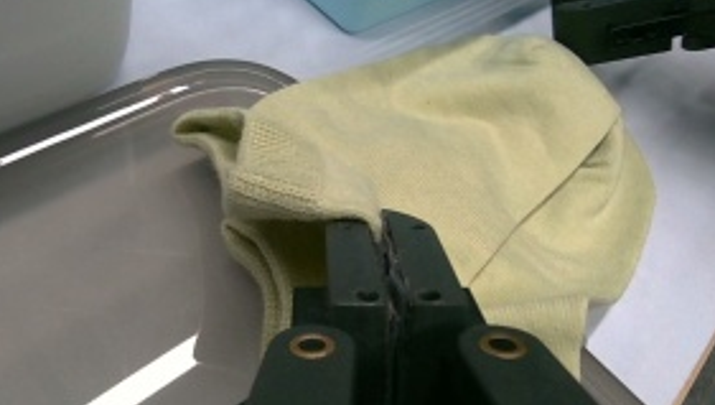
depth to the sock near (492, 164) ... 17.9 cm
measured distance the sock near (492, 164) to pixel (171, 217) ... 10.0 cm
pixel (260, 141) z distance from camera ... 12.1 cm
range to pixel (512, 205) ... 17.4 cm
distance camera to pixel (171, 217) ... 14.4 cm
